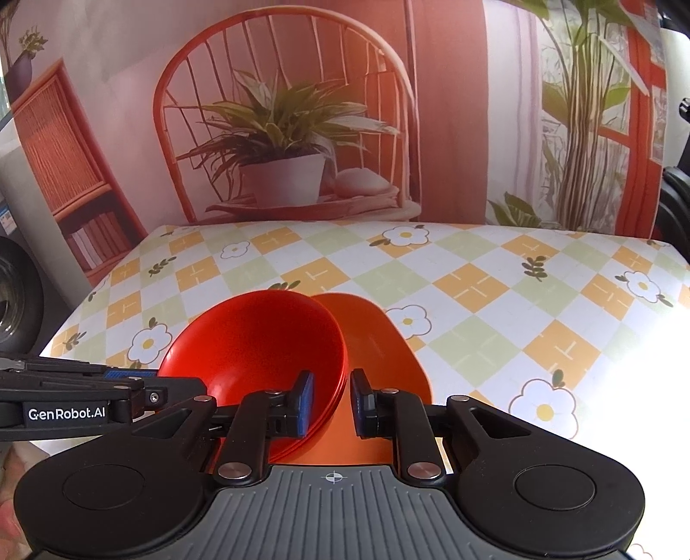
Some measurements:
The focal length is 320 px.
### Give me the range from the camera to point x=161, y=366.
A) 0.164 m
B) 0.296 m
A) 0.164 m

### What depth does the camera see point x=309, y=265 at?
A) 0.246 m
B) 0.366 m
B) 0.366 m

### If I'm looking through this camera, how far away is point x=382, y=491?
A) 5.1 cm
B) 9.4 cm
A) 5.1 cm

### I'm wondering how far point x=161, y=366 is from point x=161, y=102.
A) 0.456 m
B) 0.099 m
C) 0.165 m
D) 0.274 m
A) 0.456 m

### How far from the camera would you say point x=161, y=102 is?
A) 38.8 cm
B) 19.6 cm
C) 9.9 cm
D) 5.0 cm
A) 38.8 cm

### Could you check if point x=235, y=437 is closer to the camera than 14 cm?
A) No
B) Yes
B) Yes

